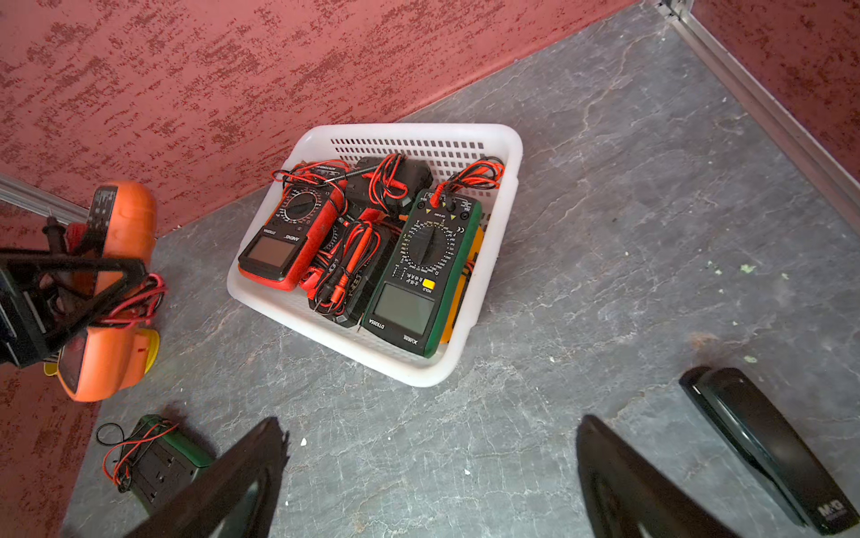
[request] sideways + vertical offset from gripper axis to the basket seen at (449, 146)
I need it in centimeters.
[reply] Jog 2.7 centimeters right and 4.3 centimeters up.
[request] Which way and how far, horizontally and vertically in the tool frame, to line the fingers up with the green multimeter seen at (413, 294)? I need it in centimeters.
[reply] Go 1.4 centimeters left and 8.2 centimeters down.
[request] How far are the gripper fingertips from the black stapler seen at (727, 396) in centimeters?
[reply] approx 26.2 centimeters
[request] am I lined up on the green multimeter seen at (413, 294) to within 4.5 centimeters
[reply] No
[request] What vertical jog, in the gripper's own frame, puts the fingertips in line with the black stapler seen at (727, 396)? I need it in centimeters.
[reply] It's 9.4 centimeters down.
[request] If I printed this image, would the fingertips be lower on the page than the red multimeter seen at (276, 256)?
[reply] Yes.
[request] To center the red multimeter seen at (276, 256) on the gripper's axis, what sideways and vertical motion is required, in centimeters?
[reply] Go 18.9 centimeters left and 7.3 centimeters down.
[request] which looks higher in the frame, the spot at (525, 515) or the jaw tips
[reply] In the frame, the jaw tips appear higher than the spot at (525, 515).
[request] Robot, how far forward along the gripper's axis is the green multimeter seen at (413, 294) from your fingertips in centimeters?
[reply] Around 21.1 centimeters to go.
